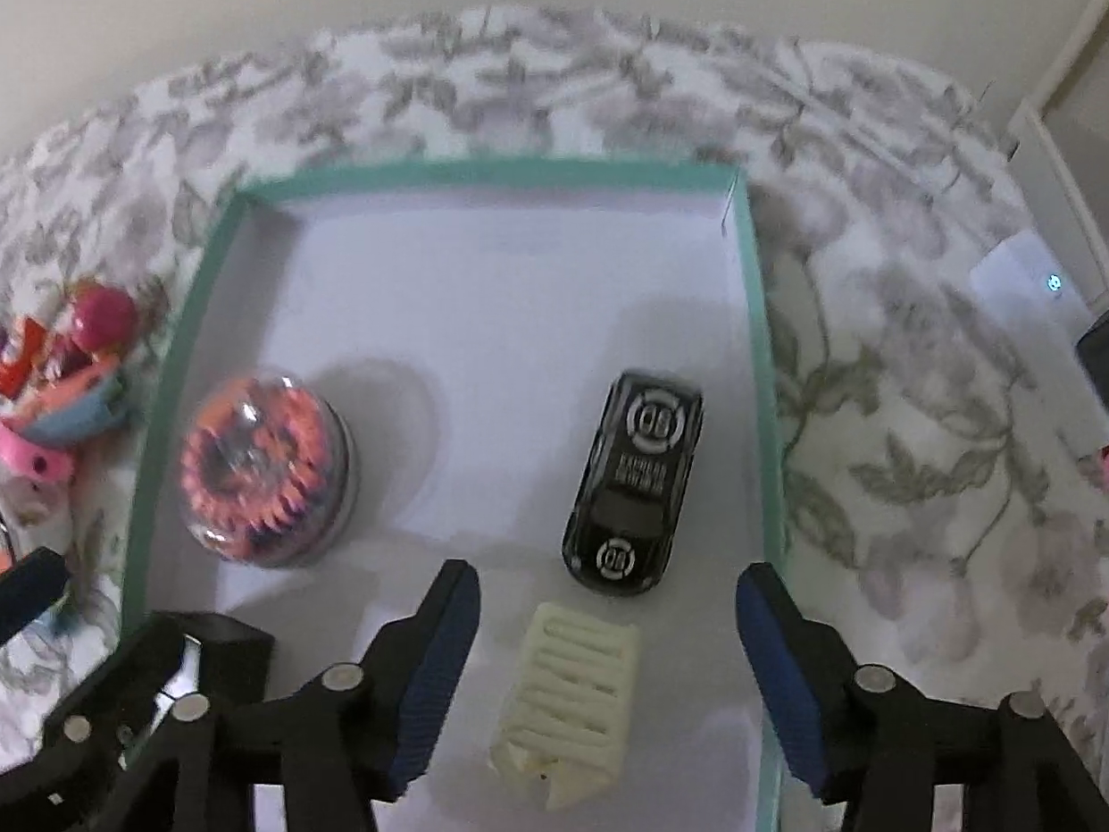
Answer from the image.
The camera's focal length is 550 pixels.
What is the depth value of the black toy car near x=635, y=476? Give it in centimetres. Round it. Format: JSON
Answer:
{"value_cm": 16}
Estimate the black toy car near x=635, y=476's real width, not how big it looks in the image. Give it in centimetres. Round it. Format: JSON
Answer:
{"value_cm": 3}
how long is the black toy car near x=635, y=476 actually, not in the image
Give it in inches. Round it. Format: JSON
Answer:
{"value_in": 3}
